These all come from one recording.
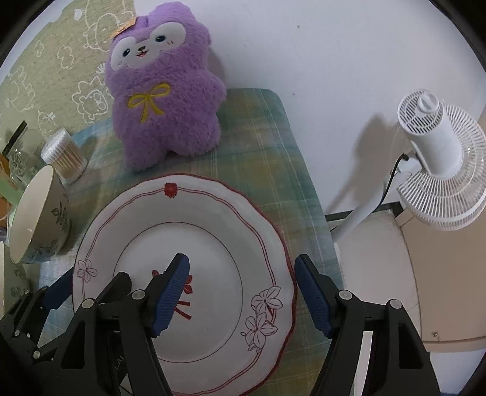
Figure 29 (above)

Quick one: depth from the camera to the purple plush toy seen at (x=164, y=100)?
around 0.146 metres
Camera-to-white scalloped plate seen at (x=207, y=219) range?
around 0.137 metres
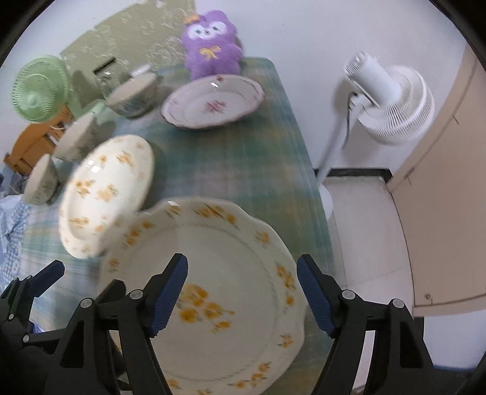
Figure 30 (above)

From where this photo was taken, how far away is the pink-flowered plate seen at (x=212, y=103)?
around 0.306 metres
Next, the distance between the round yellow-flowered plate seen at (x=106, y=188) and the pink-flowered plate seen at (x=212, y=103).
around 0.239 metres
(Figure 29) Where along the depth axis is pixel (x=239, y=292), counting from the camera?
around 0.118 metres
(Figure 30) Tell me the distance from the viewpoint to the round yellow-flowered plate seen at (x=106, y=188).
around 0.241 metres
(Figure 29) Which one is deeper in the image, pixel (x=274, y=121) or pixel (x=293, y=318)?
pixel (x=274, y=121)
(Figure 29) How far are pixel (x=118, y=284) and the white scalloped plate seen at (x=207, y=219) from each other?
around 0.087 metres
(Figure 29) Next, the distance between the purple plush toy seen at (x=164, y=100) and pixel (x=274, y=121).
around 0.134 metres
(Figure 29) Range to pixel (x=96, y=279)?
around 0.111 metres
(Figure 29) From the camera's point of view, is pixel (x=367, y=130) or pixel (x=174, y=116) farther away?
pixel (x=367, y=130)
